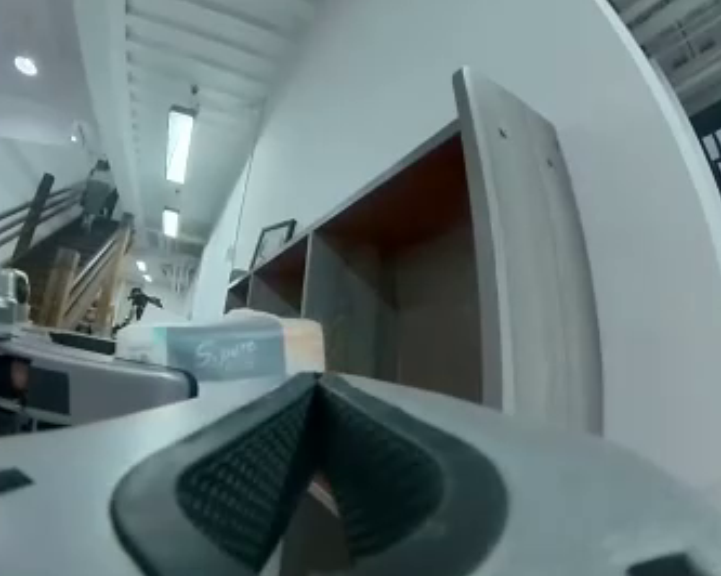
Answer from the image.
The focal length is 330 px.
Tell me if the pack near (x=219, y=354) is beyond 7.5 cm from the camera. yes
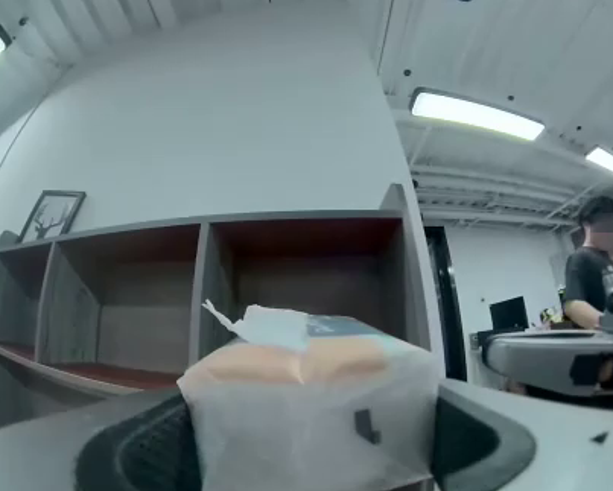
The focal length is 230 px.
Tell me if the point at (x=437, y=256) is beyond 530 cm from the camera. no
